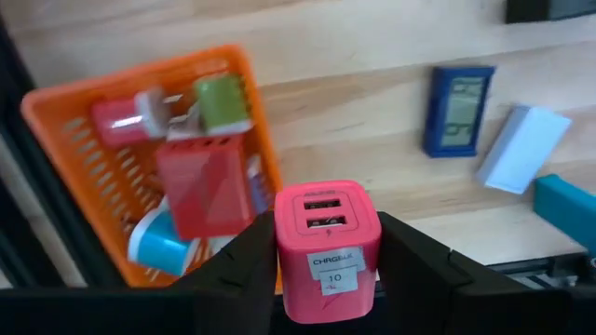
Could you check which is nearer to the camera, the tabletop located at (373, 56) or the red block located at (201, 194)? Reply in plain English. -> Comparing the tabletop located at (373, 56) with the red block located at (201, 194), the nearer to the camera is the red block.
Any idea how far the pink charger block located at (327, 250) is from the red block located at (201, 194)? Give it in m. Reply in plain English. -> The distance of the pink charger block located at (327, 250) from the red block located at (201, 194) is about 0.098 m.
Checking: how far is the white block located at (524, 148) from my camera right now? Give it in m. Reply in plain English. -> The z-distance from the camera to the white block located at (524, 148) is 0.207 m.
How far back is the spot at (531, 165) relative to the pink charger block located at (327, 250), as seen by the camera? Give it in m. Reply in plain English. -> The distance from the camera to the spot at (531, 165) exceeds that to the pink charger block located at (327, 250) by 0.132 m.
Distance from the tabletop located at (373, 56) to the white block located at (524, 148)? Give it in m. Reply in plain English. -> The distance from the white block located at (524, 148) to the tabletop located at (373, 56) is 0.125 m.
